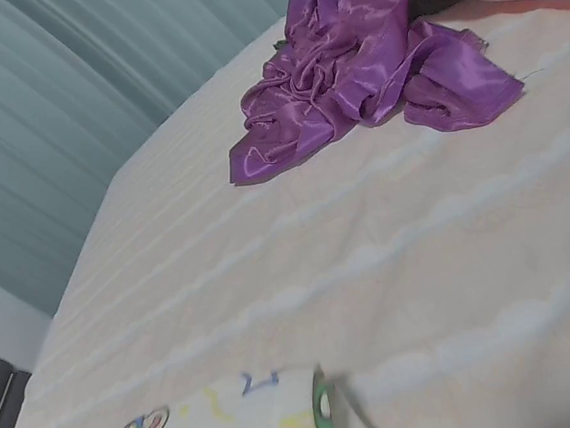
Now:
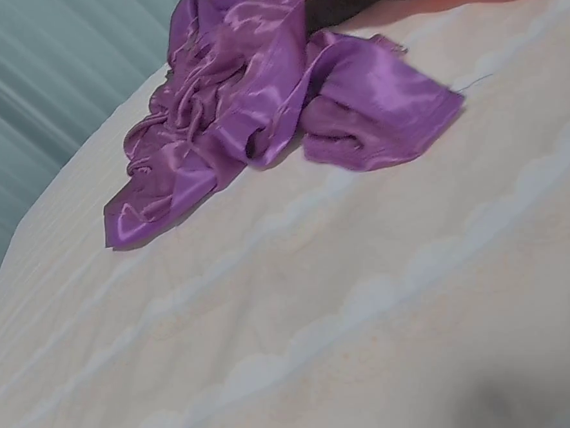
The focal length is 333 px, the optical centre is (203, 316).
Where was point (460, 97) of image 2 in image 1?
[521, 84]
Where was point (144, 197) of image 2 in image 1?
[267, 143]
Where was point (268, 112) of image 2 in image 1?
[377, 83]
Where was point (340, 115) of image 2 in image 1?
[433, 90]
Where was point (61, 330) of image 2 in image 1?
[185, 247]
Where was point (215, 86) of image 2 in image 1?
[333, 59]
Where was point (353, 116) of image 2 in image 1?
[443, 91]
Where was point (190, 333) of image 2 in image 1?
[314, 235]
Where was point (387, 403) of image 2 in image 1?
[456, 266]
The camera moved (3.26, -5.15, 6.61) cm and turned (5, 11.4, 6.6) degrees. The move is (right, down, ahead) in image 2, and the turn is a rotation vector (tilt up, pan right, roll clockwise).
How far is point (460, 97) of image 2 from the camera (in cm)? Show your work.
In image 1: (521, 84)
Lens distortion: too large to triangulate
Depth by eye: about 11.7 cm
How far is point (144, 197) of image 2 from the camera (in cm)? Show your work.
In image 1: (267, 143)
Lens distortion: too large to triangulate
Depth by eye: about 26.6 cm
